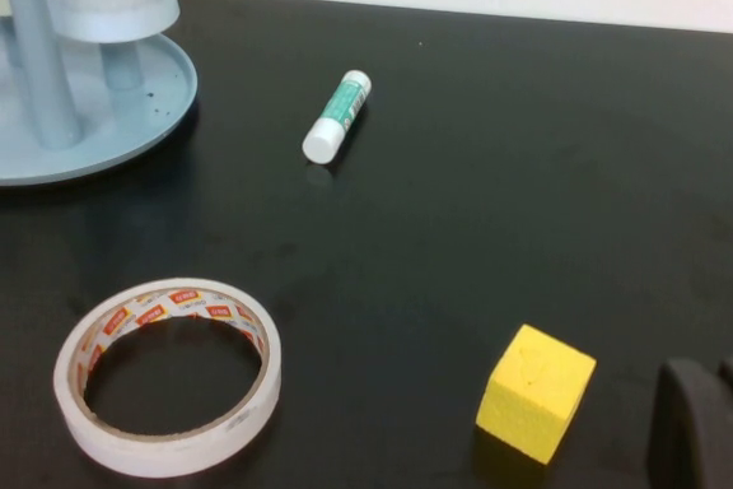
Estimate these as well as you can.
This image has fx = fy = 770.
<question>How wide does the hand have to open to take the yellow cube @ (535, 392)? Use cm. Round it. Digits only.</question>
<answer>4</answer>
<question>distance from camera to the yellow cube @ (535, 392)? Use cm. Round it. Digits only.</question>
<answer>32</answer>
